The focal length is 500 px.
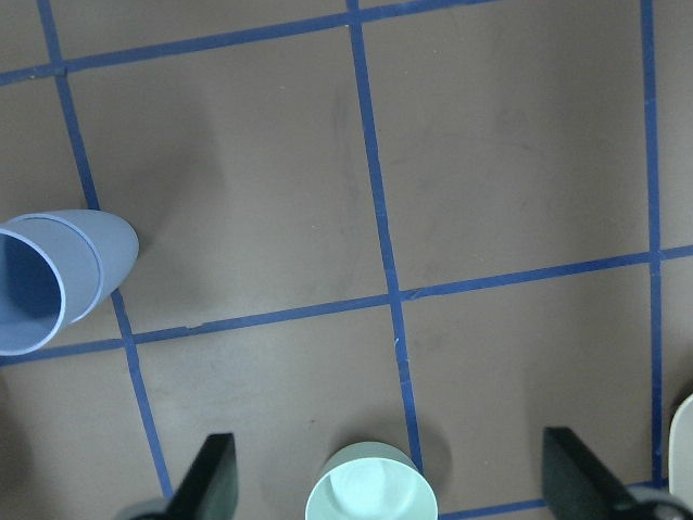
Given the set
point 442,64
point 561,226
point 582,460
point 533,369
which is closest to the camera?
point 582,460

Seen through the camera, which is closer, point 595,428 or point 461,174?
point 461,174

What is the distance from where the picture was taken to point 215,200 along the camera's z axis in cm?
43.3

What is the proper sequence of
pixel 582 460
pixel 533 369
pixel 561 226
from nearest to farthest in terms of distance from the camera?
1. pixel 582 460
2. pixel 561 226
3. pixel 533 369

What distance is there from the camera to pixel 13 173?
42.8cm

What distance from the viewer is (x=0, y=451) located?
1.590 feet

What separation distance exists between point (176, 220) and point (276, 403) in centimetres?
19.2

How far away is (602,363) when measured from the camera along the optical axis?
0.470 metres

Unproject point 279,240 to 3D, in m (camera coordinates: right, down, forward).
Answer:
(-0.059, -0.017, 0.441)

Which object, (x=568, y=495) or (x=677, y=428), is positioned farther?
(x=677, y=428)

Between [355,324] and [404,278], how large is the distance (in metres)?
0.061

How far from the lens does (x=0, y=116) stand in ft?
1.368

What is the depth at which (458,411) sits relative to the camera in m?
0.480

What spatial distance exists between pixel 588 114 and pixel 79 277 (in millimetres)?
410

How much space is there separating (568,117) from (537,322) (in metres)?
0.183

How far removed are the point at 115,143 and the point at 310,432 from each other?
1.029 feet

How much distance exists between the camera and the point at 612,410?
481 mm

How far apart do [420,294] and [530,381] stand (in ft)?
0.450

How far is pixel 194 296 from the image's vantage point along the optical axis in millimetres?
453

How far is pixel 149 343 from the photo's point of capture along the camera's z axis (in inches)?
18.19

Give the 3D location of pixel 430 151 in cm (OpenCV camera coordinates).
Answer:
(7.1, -9.2, 42.4)

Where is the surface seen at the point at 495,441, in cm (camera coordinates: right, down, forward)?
(14.5, 17.6, 48.7)

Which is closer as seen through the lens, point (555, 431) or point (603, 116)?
point (555, 431)
